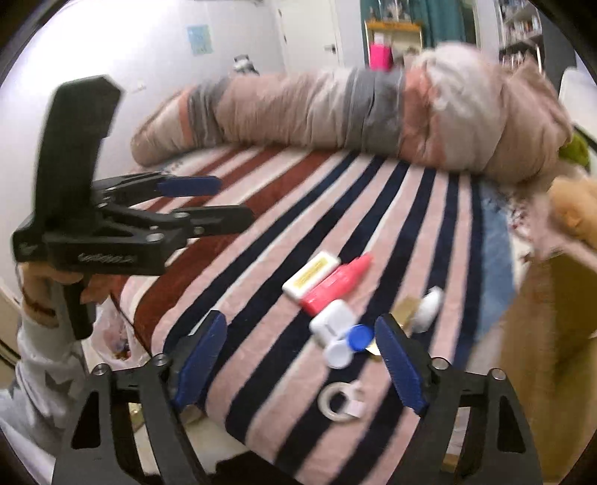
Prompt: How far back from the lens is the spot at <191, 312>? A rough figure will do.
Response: 30 centimetres

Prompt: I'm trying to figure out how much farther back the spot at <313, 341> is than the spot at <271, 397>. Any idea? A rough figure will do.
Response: 4 centimetres

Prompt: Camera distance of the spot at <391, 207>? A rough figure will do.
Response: 41 centimetres

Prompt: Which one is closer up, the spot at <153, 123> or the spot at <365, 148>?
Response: The spot at <365, 148>

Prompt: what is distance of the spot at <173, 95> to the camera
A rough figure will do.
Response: 65 centimetres

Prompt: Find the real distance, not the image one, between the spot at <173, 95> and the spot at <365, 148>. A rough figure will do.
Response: 76 centimetres

